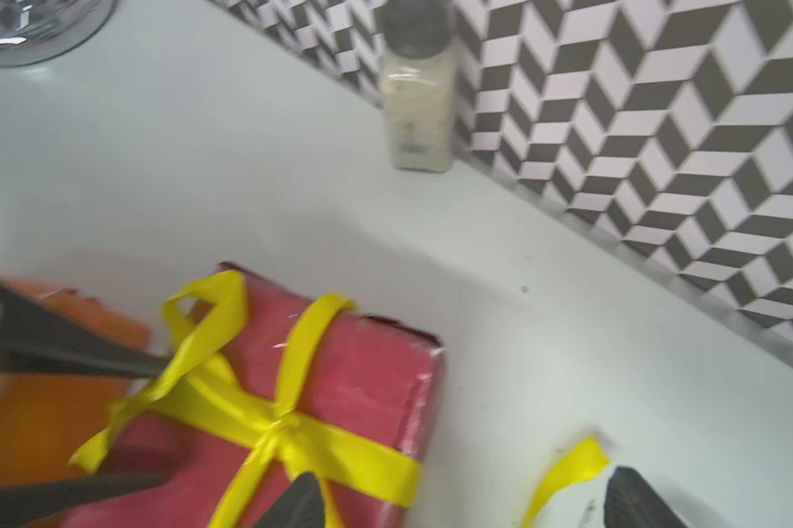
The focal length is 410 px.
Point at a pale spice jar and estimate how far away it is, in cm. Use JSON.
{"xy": [417, 84], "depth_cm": 28.8}
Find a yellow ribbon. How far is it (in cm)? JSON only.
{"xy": [197, 394], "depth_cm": 20.3}
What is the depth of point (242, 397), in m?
0.20
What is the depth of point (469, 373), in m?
0.29
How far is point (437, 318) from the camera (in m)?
0.31
